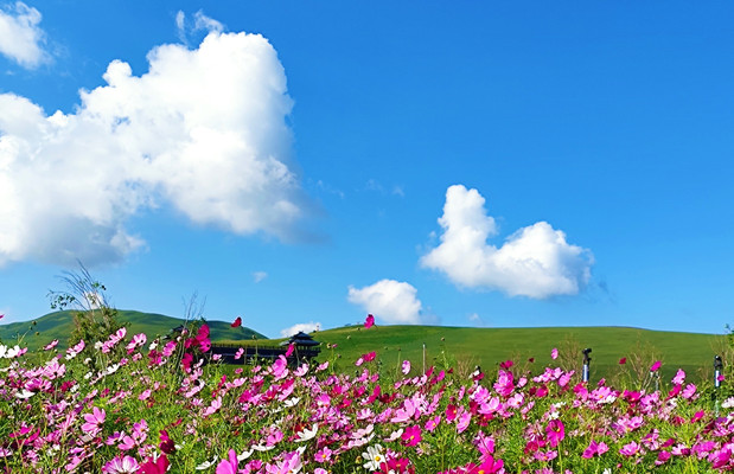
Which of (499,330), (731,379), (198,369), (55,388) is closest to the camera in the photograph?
(55,388)

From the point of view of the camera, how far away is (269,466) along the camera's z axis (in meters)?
2.60

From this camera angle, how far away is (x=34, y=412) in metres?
5.04

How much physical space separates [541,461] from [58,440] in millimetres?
2827

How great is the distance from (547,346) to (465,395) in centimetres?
2838

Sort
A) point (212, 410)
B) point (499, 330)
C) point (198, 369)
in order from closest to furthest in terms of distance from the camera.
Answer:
1. point (212, 410)
2. point (198, 369)
3. point (499, 330)

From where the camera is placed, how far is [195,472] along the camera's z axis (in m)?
3.18

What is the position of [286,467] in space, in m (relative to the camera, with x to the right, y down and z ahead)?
(-0.32, 0.90, 2.49)

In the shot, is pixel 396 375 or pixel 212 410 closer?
pixel 212 410

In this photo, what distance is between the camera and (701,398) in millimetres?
5910

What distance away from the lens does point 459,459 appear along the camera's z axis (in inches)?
134

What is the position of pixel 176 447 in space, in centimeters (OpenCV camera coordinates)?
(-95, 105, 317)

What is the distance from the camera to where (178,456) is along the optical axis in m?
3.54

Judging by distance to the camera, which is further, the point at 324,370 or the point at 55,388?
the point at 324,370

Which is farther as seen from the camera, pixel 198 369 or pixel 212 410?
pixel 198 369

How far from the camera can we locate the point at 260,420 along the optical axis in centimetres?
435

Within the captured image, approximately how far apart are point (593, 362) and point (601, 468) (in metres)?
25.9

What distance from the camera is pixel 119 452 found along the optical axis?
13.8 ft

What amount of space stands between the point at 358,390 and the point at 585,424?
5.69 ft

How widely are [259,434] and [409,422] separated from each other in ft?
3.29

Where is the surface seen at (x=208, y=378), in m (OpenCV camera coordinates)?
(-1.39, 1.24, 5.57)

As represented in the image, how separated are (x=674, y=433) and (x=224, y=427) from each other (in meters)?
2.66

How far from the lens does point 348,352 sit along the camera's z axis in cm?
3003
